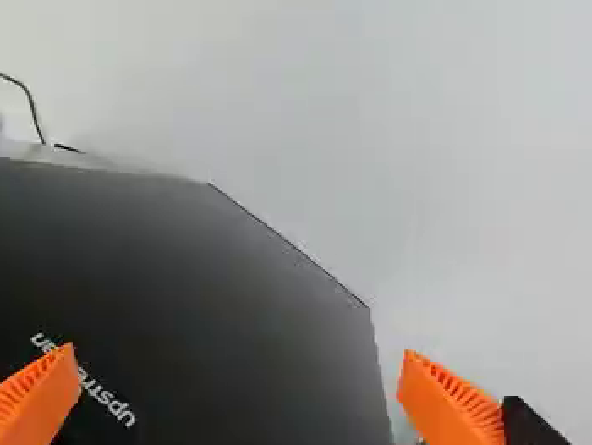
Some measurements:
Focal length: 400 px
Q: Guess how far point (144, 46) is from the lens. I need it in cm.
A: 95cm
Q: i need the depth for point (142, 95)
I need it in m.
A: 0.95m
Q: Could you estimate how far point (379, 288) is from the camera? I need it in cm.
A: 90cm
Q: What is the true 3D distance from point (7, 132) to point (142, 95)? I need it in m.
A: 0.41m
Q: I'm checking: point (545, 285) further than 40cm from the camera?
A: yes
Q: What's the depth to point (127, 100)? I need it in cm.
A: 96cm
